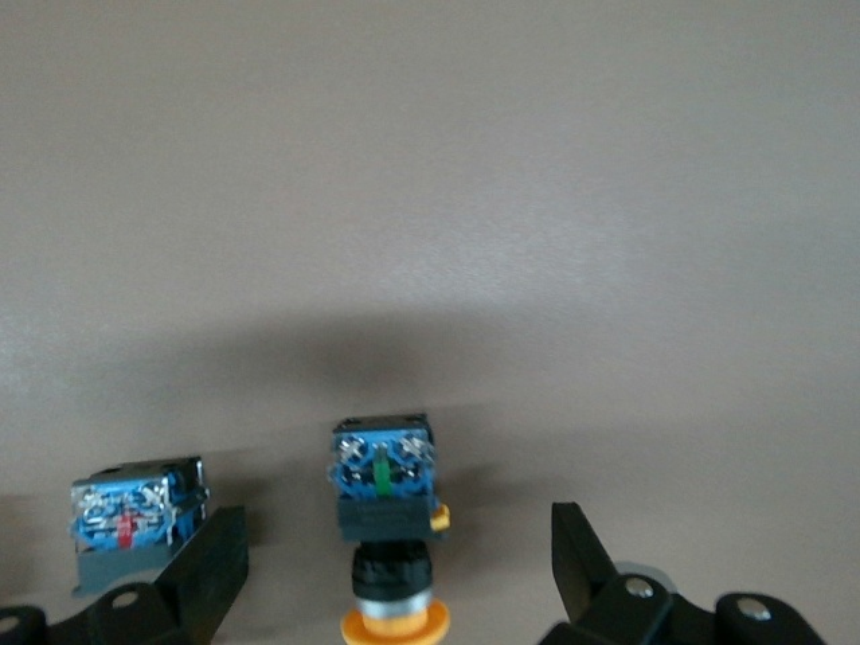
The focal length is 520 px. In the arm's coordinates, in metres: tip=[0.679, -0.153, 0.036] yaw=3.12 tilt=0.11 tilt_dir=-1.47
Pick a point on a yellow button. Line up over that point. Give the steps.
Yellow button: pixel (387, 531)
Spot straight below the gripper: (402, 494)
Error right in the image ≈ -0.006 m
Error up in the image ≈ -0.012 m
Image right, in the arm's axes = (cos(yaw), sin(yaw)) = (cos(3.12), sin(3.12)) = (-1.000, 0.022)
Image up, in the arm's axes = (-sin(yaw), cos(yaw)) = (-0.022, -1.000)
Move = error right × image right + error up × image up = -0.006 × (-1.000, 0.022) + (-0.012) × (-0.022, -1.000) = (0.006, 0.012) m
New position = tip + move = (0.679, -0.153) + (0.006, 0.012) = (0.685, -0.141) m
Length of the move = √(0.006² + 0.012²) = 0.013 m
Lined up before the move (within 0.02 m)? 0.013 < 0.02, so yes
